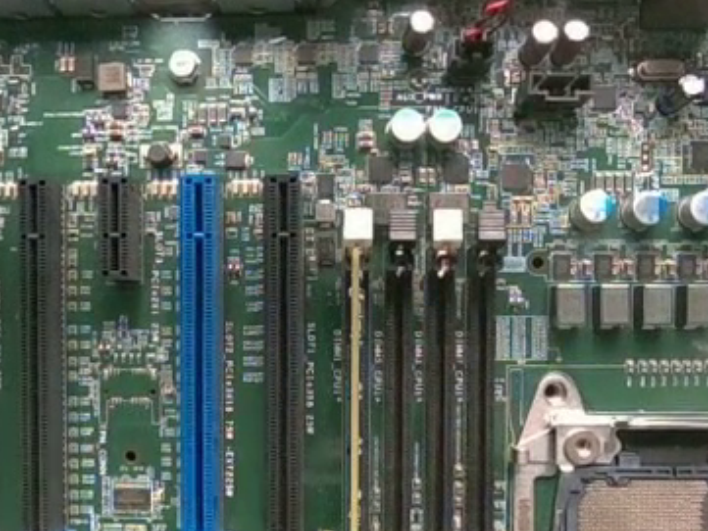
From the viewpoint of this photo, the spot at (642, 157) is 20.0 centimetres away.
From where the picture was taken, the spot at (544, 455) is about 19.2 centimetres away.
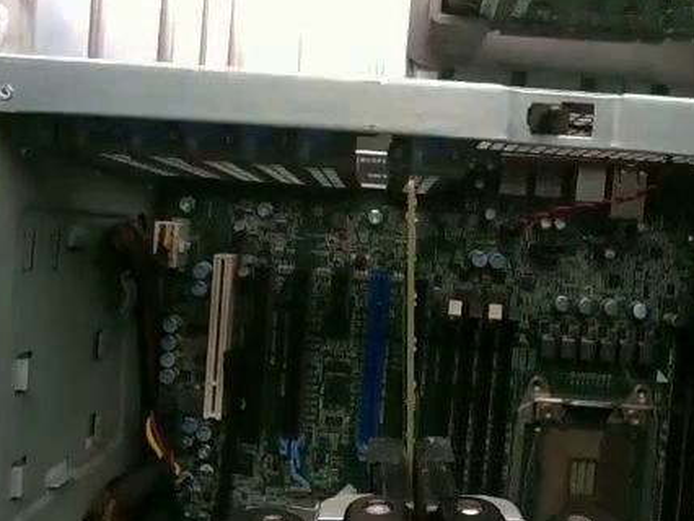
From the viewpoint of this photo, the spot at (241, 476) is 35.1 centimetres away.
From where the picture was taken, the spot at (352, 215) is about 34.5 centimetres away.
